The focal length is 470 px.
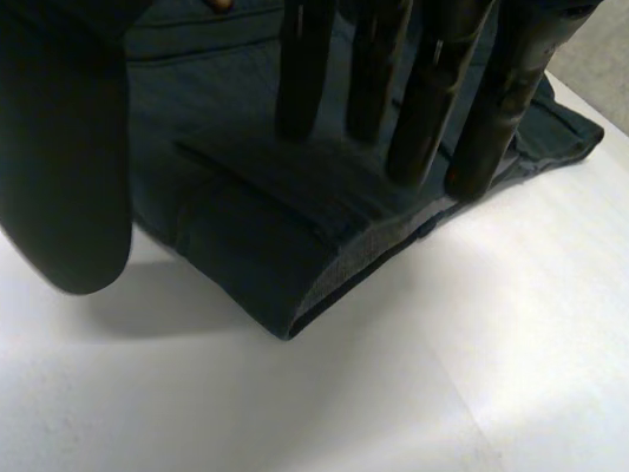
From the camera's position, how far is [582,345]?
190mm

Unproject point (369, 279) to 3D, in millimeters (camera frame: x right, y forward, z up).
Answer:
(20, 167, -15)

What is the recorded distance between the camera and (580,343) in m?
0.190

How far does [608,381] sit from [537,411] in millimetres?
48

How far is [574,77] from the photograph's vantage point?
650mm

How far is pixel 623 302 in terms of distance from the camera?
0.233m

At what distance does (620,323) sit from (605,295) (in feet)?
0.061

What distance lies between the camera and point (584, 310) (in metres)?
0.211

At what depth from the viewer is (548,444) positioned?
14.6 centimetres

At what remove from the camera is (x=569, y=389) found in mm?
167

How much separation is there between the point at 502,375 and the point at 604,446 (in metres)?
0.039

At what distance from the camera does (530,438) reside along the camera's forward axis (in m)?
0.145

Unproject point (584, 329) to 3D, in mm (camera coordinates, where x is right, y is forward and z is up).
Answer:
(115, 199, -40)

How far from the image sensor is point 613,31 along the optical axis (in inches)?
24.12

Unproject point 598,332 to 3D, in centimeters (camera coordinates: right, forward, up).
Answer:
(12.3, 20.2, -4.2)
